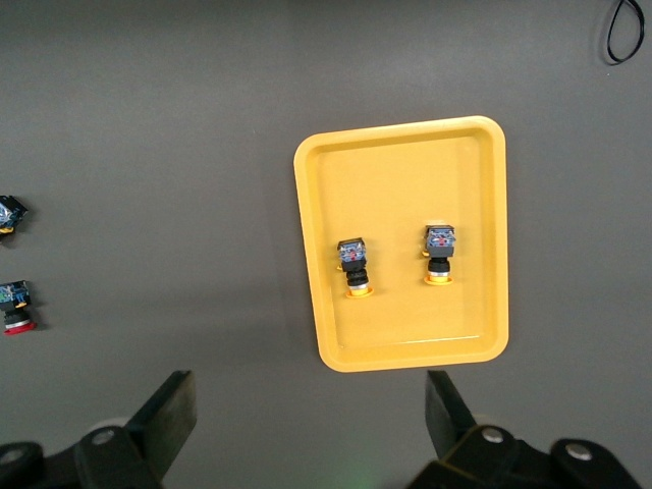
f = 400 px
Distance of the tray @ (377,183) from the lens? 527 mm, roughly.
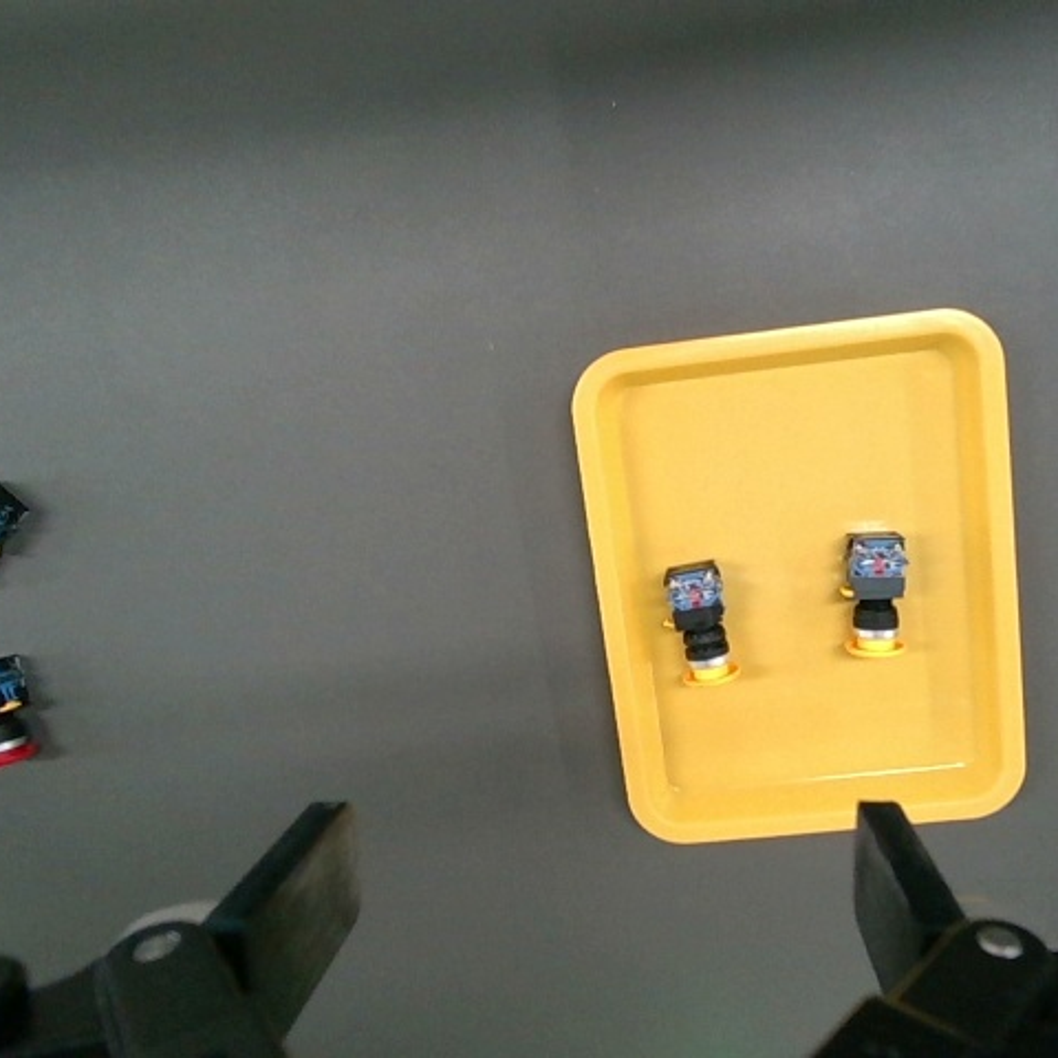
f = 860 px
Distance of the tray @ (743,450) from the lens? 554 mm, roughly.
